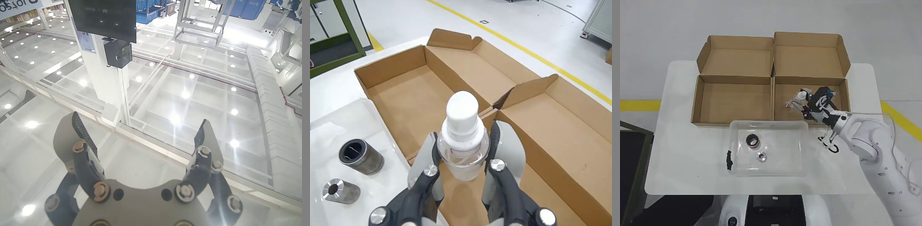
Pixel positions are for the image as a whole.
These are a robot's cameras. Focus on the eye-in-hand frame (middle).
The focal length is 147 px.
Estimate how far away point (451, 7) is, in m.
2.30
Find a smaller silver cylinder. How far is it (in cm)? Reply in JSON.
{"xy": [341, 191], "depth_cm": 23.4}
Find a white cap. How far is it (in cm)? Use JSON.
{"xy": [462, 121], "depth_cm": 7.8}
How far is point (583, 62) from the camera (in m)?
1.61
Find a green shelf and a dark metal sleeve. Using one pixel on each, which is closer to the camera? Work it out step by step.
Green shelf: at (343, 17), depth ~ 61.4 cm
Dark metal sleeve: at (361, 158), depth ~ 24.7 cm
Comparison: 24.7 < 61.4
Answer: dark metal sleeve
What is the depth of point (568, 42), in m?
1.86
